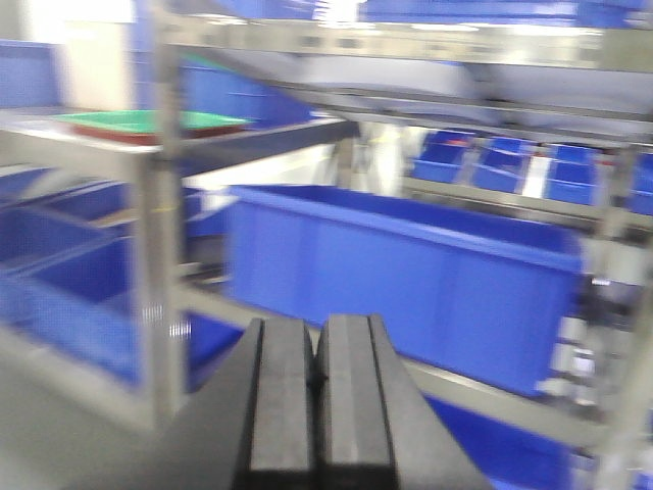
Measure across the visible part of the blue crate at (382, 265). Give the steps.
Real size ≈ 44.5 cm
Edges: (231, 222), (561, 316)
Size in pixels = sqrt((561 - 231)^2 + (316 - 222)^2) = 343 px
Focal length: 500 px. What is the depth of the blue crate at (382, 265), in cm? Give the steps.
Distance from the camera = focal length * real size / size in pixels = 500 * 44.5 / 343 = 64.9 cm
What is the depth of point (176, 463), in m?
0.066
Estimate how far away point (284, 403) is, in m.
0.083
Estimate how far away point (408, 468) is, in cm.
6.8
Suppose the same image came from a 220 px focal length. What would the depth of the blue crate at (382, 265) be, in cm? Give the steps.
Distance from the camera = focal length * real size / size in pixels = 220 * 44.5 / 343 = 28.5 cm
